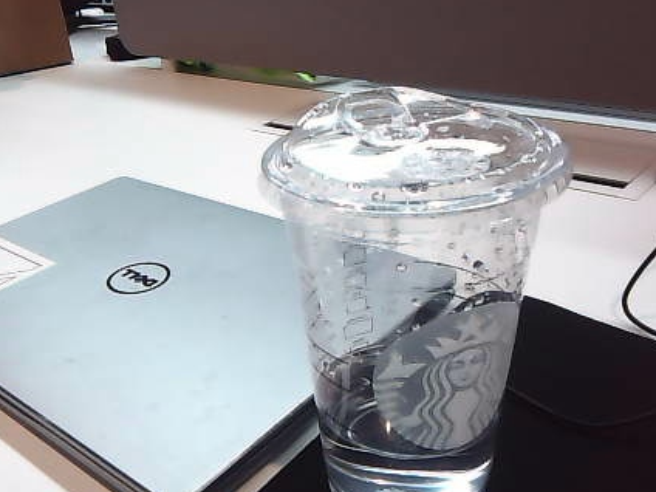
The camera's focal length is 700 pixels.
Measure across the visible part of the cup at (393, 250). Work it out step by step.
True size ~ 15.8 cm
Endpoints: (330, 490), (434, 95)
Apparent size = sqrt((434 - 330)**2 + (490 - 95)**2) = 408 px
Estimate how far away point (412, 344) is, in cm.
22.1
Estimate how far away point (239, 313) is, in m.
0.399
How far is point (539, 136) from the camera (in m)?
0.214
